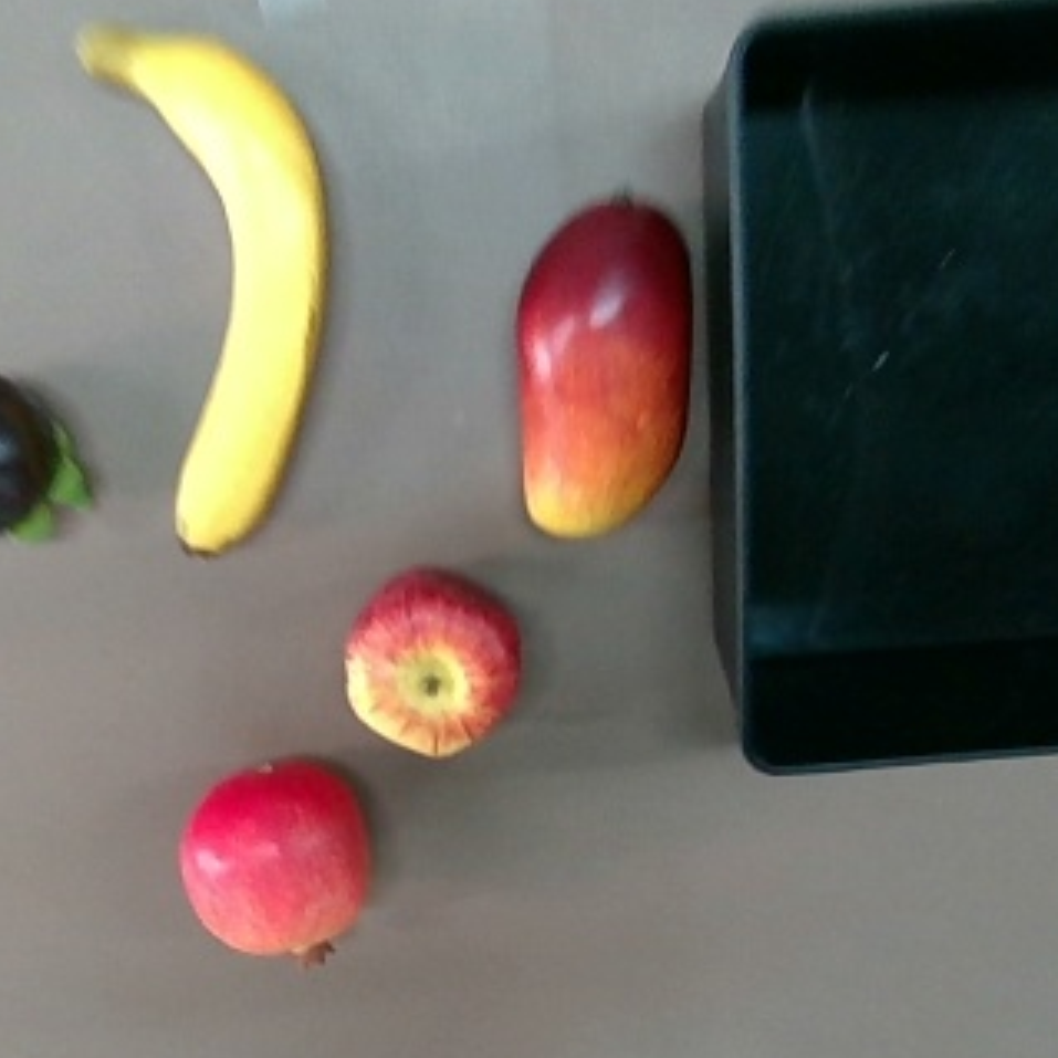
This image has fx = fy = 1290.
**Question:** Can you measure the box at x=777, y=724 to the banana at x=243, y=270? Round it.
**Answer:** around 10 in

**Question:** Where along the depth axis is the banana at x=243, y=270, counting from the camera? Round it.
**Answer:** around 18 in

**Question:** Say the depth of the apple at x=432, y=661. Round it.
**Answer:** around 19 in

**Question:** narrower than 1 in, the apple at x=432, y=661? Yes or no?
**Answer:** no

